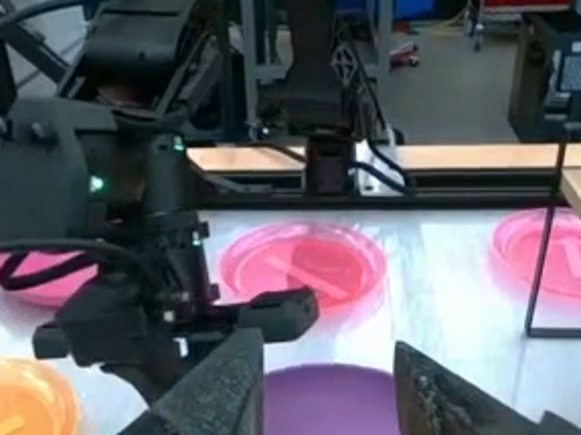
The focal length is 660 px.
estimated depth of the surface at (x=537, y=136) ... 278.4cm.
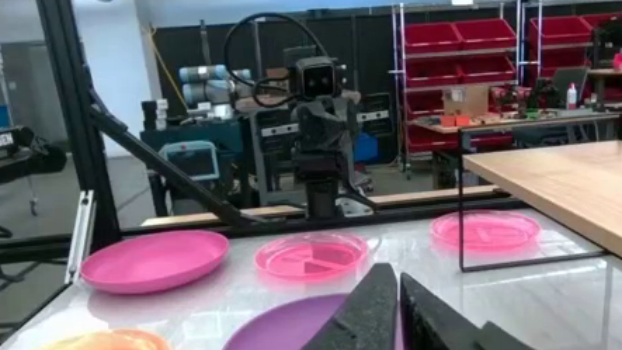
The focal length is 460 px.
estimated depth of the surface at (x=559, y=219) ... 30.7cm.
